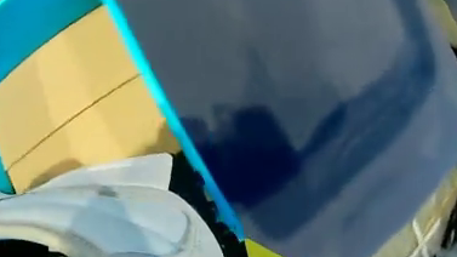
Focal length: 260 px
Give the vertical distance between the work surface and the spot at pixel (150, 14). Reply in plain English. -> Measured up from the work surface, the spot at pixel (150, 14) is at 0 centimetres.
